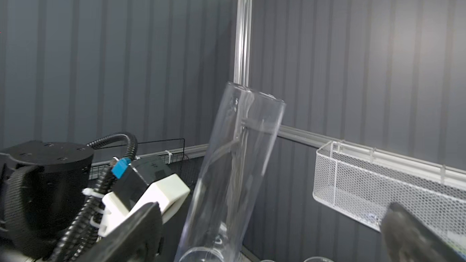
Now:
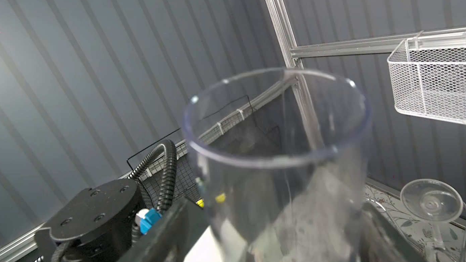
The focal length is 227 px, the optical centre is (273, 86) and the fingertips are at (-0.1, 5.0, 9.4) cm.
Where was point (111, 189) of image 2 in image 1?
[67, 146]
